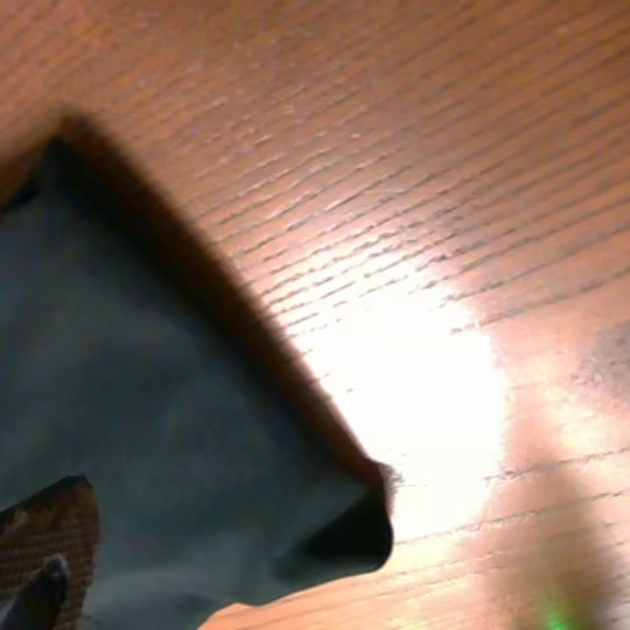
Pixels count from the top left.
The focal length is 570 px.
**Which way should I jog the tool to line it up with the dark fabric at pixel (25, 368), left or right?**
Looks like left.

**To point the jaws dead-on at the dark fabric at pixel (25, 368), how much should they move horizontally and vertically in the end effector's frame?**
Go 5.0 in to the left and 1.2 in down.

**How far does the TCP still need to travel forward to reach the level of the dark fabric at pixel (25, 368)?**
Around 4.1 in to go.

